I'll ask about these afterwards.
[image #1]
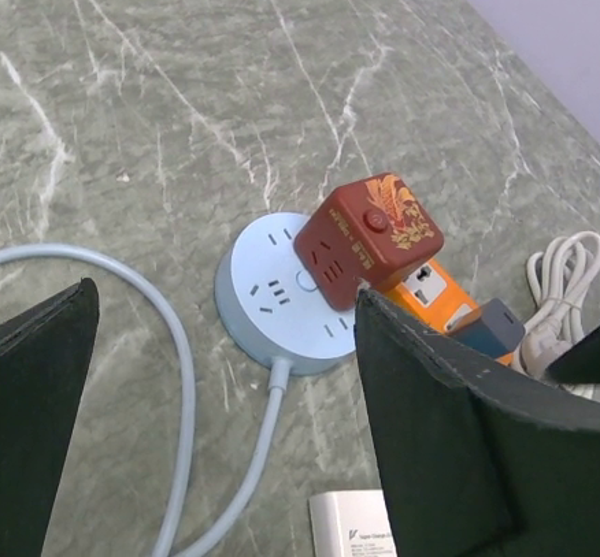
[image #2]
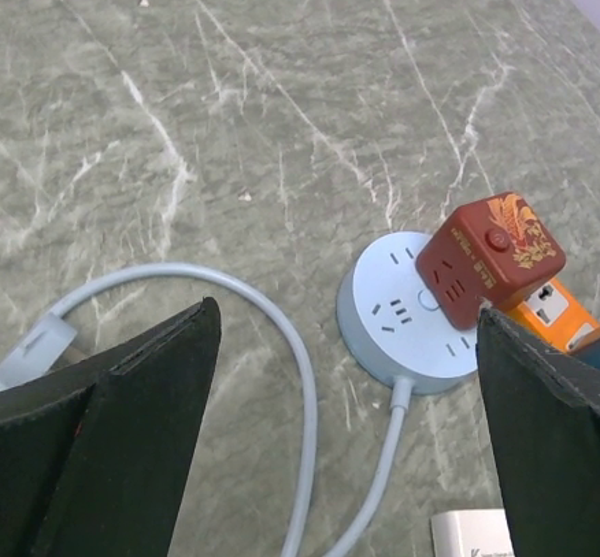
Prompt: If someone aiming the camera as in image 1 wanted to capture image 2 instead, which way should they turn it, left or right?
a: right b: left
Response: b

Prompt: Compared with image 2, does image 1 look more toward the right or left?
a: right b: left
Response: a

